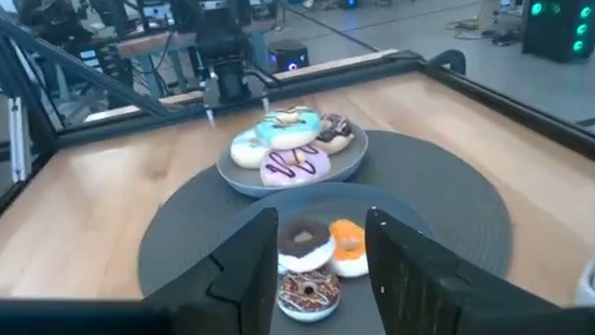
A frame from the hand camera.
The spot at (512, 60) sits 3146 millimetres from the camera.
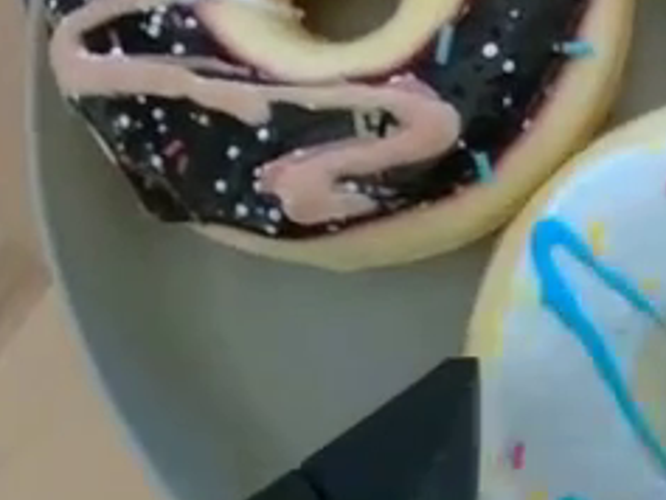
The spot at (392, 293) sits 147 millimetres from the camera.
